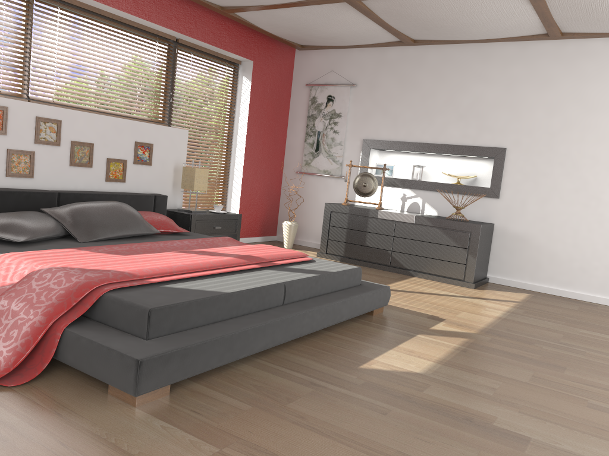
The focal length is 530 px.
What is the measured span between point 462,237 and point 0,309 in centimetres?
392

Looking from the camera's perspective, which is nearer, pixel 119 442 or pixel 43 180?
pixel 119 442

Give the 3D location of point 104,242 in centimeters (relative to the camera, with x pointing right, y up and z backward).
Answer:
(-132, -10, -347)

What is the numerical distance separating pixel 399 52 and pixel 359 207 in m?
1.82

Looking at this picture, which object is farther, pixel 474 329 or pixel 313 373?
pixel 474 329

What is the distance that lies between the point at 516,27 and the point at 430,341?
3011 millimetres

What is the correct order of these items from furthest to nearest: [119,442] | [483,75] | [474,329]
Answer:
[483,75] > [474,329] > [119,442]

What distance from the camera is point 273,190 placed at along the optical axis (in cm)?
667

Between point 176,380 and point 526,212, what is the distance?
4.22m

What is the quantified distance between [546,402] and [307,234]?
442 cm

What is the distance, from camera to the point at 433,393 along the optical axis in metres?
2.33

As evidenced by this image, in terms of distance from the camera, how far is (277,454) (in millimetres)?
1686

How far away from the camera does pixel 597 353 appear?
323 centimetres

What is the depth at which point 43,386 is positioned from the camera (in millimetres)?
1987

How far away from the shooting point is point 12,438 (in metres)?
1.61

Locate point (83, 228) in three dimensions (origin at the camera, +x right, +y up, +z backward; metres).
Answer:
(-1.44, -0.01, -3.44)

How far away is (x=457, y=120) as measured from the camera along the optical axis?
5.54 metres

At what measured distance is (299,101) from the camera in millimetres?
6608

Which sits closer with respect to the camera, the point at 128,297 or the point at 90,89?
the point at 128,297

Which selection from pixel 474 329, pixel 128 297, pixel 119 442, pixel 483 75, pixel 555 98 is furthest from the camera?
pixel 483 75

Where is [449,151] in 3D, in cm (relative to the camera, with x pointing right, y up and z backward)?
(154, 81, -558)

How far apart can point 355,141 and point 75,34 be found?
3146mm

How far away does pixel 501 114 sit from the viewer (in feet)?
17.4
